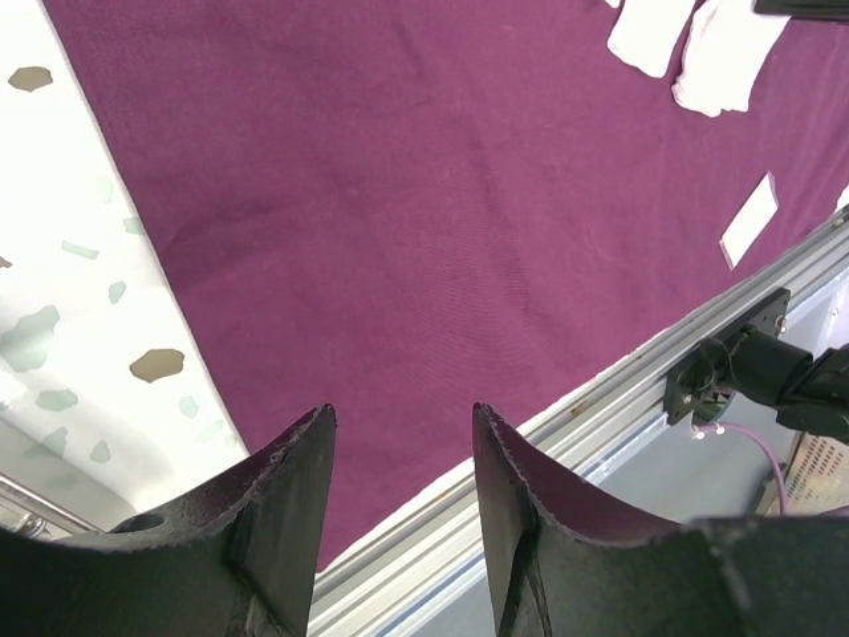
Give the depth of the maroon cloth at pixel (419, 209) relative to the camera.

23.7 cm

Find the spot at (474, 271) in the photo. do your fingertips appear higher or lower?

lower

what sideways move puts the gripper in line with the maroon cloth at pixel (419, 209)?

0.3 cm to the right

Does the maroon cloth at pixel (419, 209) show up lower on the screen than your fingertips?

no

